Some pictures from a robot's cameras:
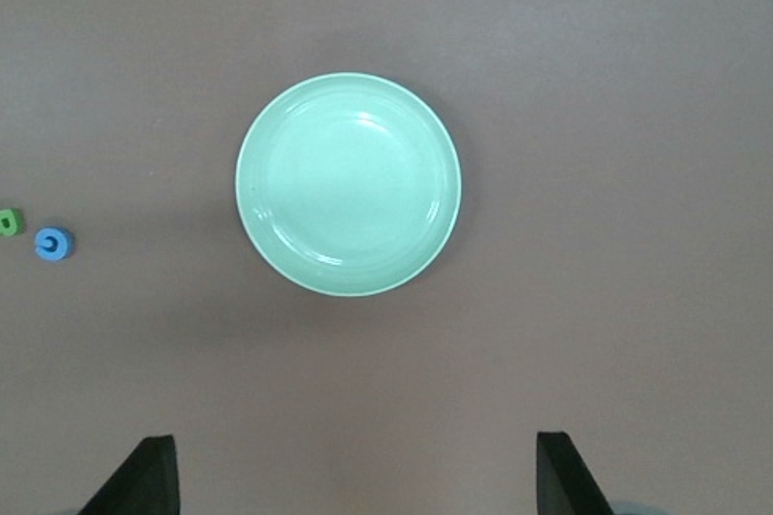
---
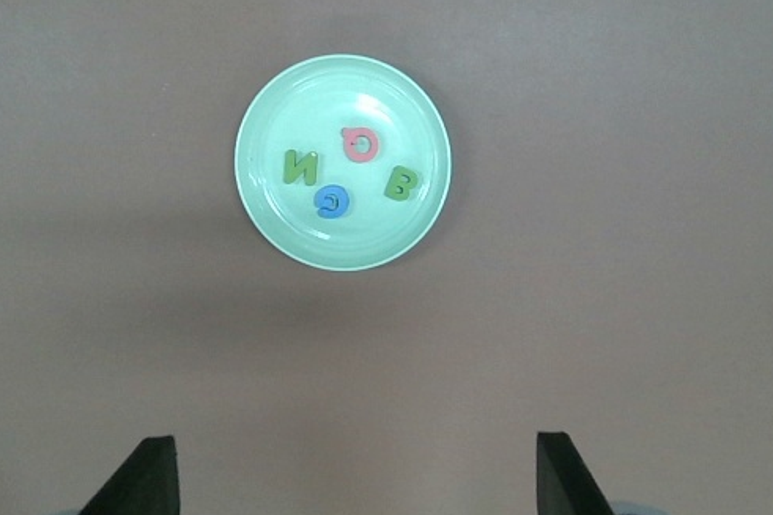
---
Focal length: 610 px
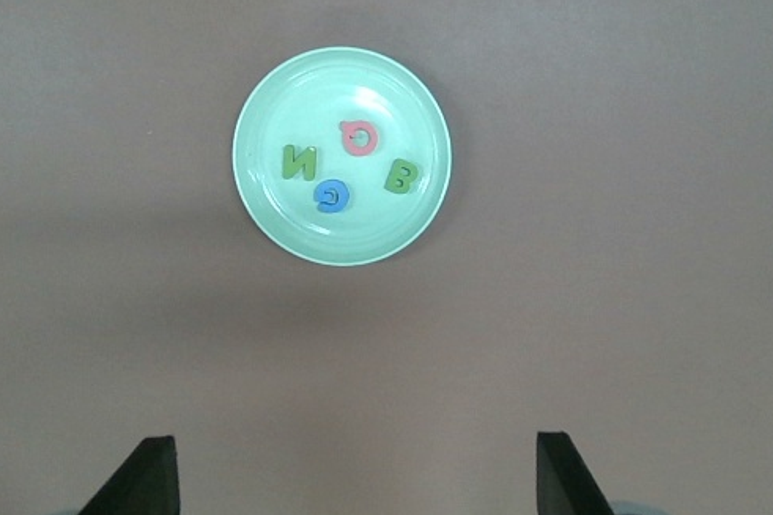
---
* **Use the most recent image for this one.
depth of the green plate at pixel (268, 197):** 22.5 inches.
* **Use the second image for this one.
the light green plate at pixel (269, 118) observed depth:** 22.3 inches.
